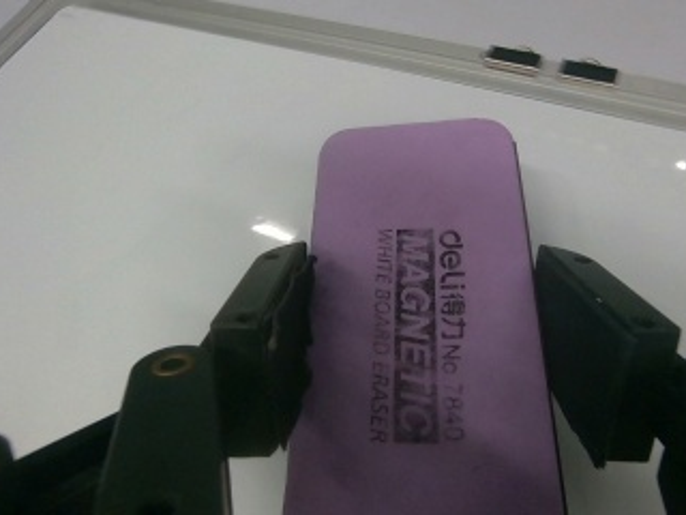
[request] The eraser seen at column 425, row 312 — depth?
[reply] About 85 mm.
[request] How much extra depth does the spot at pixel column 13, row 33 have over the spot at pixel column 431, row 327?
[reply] I'd say 138 mm.
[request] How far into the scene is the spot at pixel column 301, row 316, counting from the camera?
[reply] Somewhere near 85 mm.
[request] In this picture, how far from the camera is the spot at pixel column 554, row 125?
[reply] Roughly 146 mm from the viewpoint.
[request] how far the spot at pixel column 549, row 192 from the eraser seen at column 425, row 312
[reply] Approximately 75 mm.
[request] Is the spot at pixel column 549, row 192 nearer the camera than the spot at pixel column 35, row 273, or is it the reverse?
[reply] The spot at pixel column 549, row 192 is the nearer one.
